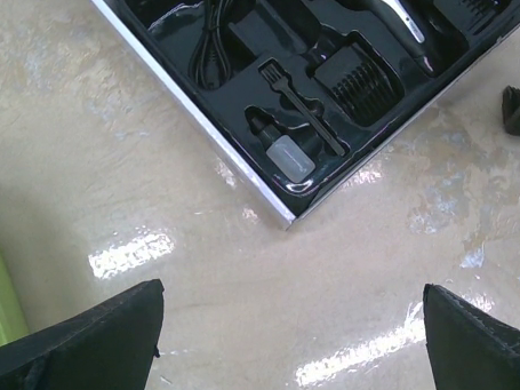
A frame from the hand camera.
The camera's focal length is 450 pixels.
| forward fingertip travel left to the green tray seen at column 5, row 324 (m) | 0.039 |
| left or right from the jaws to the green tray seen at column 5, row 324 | left |
